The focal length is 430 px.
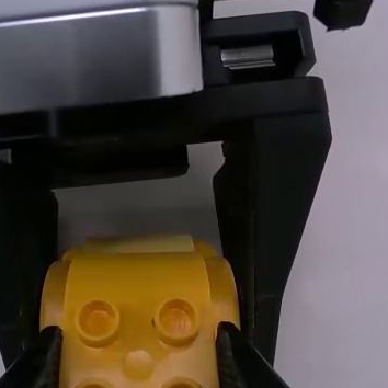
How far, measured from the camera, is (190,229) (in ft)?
0.54

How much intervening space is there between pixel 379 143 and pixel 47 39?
17.2 centimetres

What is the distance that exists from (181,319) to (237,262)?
0.112ft

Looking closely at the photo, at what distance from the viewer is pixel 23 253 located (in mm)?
104

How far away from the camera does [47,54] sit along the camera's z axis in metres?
0.05

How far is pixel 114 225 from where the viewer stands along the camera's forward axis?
16.3cm

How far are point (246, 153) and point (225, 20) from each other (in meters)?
0.04

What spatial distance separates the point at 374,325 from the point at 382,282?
0.053ft

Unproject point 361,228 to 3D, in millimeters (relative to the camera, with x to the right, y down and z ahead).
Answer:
(62, 13, 169)

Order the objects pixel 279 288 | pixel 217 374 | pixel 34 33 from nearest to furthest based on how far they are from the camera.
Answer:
pixel 34 33 → pixel 217 374 → pixel 279 288

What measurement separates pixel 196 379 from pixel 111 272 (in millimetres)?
29

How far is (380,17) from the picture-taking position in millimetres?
245

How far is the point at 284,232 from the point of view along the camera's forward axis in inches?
4.23

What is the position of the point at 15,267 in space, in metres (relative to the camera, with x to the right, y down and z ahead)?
(-0.043, 0.018, 0.100)

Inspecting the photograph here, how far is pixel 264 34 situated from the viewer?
0.356 ft

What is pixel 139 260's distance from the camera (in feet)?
0.33

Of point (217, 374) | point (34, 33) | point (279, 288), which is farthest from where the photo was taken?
point (279, 288)

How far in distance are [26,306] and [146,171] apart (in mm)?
62

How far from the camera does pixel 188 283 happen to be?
0.10 m

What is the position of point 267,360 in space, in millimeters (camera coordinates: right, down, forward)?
(19, 44, 117)

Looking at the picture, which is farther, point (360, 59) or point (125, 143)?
point (360, 59)

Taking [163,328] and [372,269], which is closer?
[163,328]
